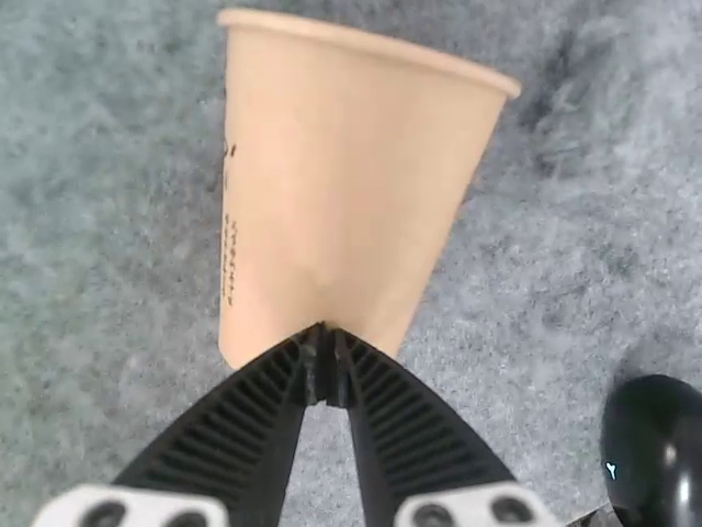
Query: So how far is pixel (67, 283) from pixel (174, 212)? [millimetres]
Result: It comes to 42 millimeters.
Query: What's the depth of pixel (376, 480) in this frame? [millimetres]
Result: It's roughly 86 millimeters from the lens.
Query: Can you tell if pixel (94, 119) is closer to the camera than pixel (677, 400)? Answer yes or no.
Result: Yes
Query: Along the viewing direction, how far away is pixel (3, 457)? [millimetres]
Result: That's 171 millimeters.
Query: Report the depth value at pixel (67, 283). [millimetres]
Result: That's 162 millimeters.
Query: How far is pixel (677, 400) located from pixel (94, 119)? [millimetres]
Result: 221 millimeters
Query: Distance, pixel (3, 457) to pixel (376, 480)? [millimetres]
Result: They're about 156 millimeters apart.
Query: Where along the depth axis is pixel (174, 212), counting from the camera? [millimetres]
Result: It's 161 millimeters away.
